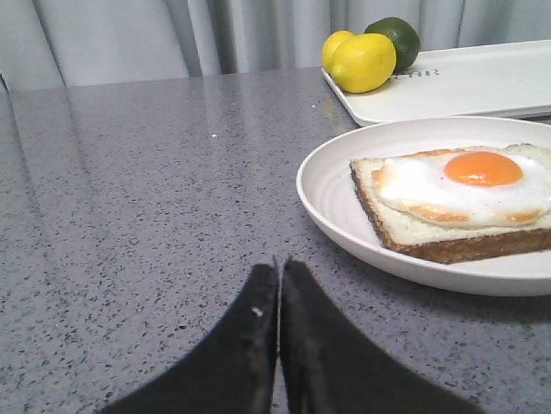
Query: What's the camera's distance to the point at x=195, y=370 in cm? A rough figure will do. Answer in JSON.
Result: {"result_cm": 7}
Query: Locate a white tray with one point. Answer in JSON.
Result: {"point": [498, 78]}
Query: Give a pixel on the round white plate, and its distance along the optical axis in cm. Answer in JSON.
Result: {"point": [335, 202], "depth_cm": 29}
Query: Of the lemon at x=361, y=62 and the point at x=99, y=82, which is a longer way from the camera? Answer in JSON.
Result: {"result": "point at x=99, y=82"}
